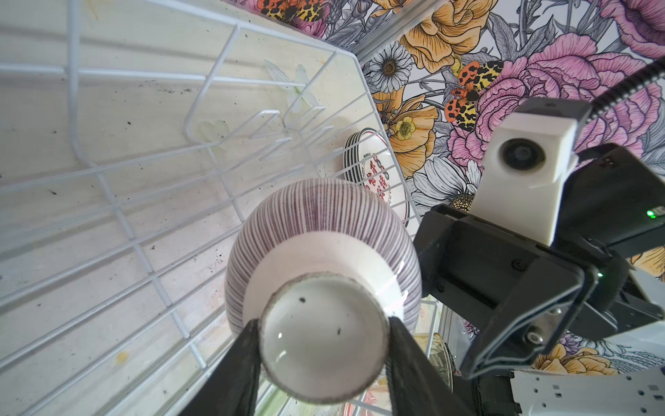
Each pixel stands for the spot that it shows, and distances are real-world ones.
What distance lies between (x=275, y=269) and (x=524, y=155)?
0.484 ft

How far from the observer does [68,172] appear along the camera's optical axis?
161 mm

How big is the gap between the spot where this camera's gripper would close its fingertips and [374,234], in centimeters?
4.6

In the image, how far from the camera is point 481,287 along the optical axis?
6.82 inches

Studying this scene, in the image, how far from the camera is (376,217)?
112 mm

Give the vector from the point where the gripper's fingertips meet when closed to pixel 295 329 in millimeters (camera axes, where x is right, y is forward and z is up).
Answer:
(-10, -5, 5)

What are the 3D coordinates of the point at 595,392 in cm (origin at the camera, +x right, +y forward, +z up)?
(38.6, 33.3, -25.5)

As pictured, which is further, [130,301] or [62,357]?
[130,301]

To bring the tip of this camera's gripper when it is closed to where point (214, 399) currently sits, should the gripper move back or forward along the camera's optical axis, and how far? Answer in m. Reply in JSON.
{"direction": "back", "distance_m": 0.034}

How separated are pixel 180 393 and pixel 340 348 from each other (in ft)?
0.54

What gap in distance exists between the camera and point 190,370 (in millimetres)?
183

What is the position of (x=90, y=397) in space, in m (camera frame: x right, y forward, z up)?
(-0.142, 0.143, -0.113)

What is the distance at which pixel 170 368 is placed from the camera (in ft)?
0.57

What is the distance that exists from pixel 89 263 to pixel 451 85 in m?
0.74

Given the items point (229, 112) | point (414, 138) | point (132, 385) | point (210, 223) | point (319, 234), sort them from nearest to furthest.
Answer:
1. point (319, 234)
2. point (132, 385)
3. point (210, 223)
4. point (229, 112)
5. point (414, 138)

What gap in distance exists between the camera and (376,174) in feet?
1.48

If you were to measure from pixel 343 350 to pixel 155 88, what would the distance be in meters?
0.26

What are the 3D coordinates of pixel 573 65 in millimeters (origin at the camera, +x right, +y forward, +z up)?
(523, 489, 263)

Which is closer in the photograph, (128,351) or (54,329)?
(54,329)

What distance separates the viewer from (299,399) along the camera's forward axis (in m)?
0.09

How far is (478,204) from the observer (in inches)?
7.06

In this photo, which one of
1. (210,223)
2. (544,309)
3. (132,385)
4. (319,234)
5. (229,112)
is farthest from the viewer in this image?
(229,112)

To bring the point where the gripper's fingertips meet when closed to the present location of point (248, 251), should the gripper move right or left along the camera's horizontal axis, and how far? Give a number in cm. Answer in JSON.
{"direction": "left", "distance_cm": 3.4}

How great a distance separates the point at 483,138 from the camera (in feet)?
1.98

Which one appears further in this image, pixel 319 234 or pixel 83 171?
pixel 83 171

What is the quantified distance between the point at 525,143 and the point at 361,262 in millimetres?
114

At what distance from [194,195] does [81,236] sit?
0.08m
